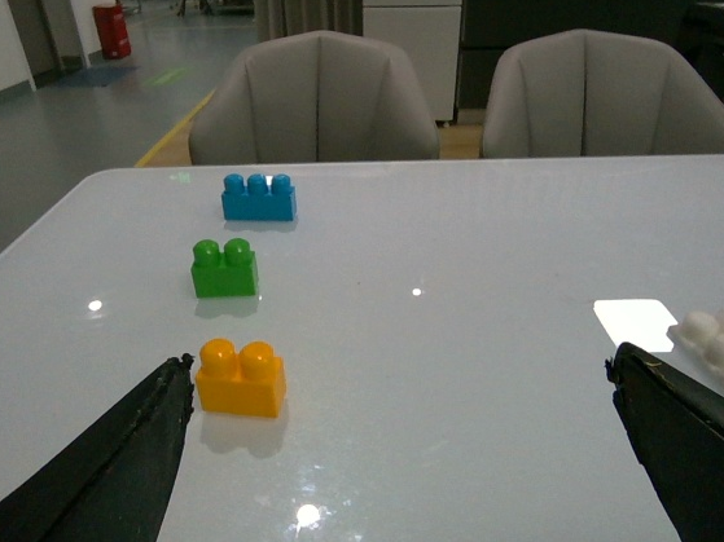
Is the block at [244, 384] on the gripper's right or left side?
Left, judging by the image.
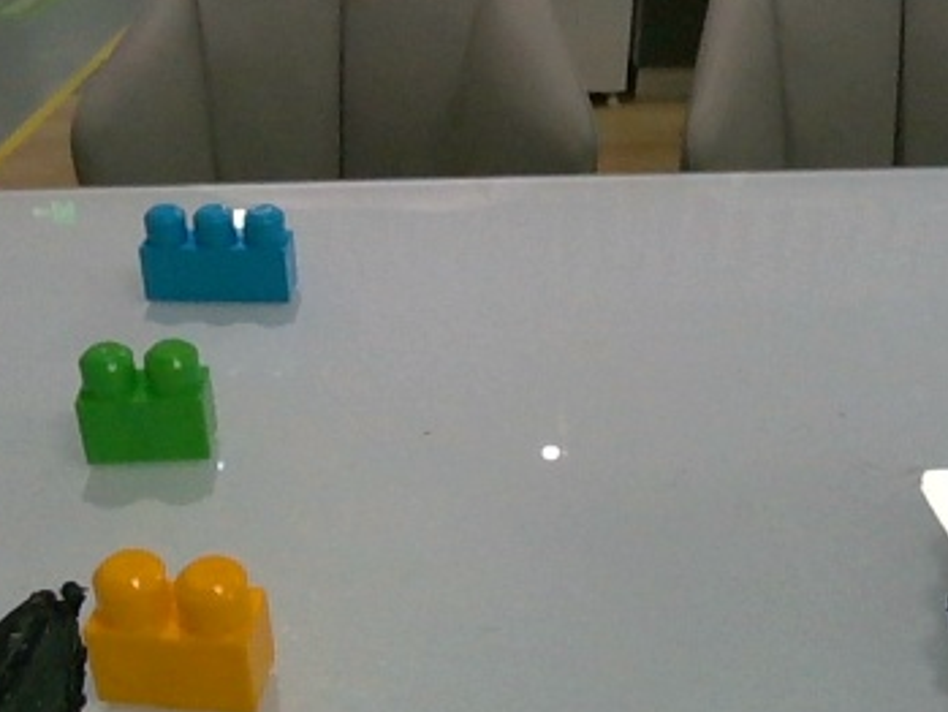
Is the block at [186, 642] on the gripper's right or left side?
Left, judging by the image.
